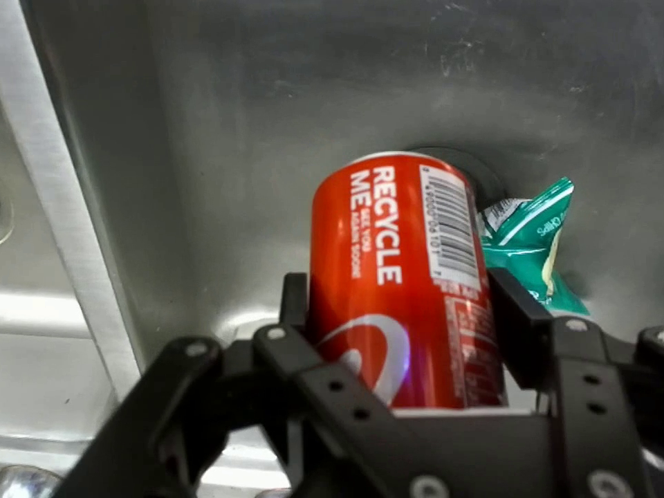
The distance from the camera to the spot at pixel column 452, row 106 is thirteen inches.
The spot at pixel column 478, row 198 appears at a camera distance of fifteen inches.
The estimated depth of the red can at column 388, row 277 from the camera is five inches.
